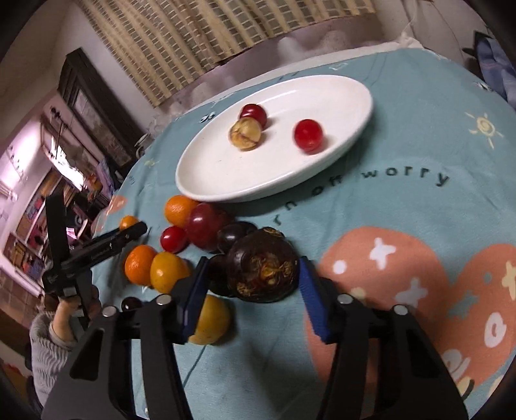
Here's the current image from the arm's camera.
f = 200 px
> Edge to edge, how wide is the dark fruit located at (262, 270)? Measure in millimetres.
43
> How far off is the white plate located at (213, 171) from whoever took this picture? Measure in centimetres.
24.8
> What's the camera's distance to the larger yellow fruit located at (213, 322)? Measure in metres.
0.107
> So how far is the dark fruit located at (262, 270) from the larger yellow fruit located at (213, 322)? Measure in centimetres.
4.8
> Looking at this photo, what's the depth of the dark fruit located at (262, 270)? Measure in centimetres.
10.2
